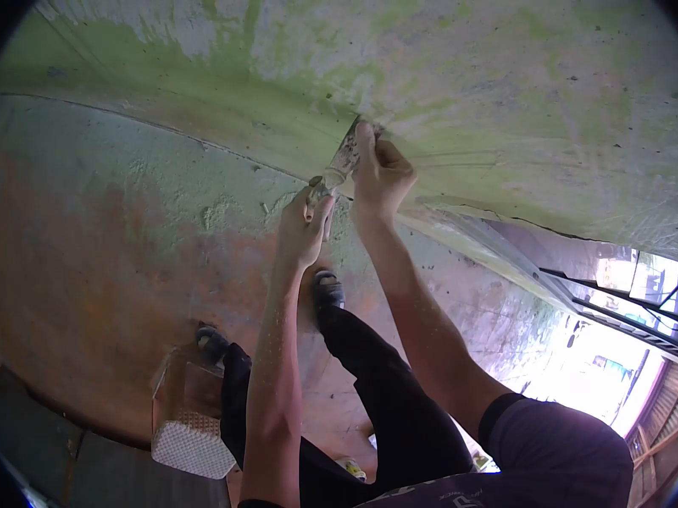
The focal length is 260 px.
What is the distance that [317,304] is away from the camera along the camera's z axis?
945mm

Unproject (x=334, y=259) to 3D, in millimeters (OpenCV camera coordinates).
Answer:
(-16, 20, 985)

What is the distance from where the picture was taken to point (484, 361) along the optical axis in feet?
5.342

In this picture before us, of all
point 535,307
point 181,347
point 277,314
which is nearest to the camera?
point 277,314

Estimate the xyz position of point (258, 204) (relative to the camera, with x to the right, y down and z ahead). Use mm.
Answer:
(-266, -162, 817)

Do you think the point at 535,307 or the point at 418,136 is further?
the point at 535,307

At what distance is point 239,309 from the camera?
85.8 centimetres

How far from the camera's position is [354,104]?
250 mm

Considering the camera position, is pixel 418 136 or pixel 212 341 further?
pixel 212 341

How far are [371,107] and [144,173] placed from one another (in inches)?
31.12

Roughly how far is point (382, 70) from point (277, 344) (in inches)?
12.87

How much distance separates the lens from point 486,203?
14.78 inches

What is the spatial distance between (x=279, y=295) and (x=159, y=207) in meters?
0.650

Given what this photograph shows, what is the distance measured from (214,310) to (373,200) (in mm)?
765

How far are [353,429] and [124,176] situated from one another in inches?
62.54

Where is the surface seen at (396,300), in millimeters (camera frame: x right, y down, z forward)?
(74, 60, 329)

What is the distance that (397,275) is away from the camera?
0.315 meters

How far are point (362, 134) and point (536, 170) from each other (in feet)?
0.657

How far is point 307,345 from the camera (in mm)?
995

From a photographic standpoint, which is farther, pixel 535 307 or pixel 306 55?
pixel 535 307

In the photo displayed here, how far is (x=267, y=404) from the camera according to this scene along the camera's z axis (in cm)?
28.6

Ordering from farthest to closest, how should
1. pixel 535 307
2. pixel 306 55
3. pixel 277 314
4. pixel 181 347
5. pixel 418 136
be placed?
pixel 535 307 > pixel 181 347 > pixel 277 314 > pixel 418 136 > pixel 306 55

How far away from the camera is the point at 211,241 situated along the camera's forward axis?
2.582 feet
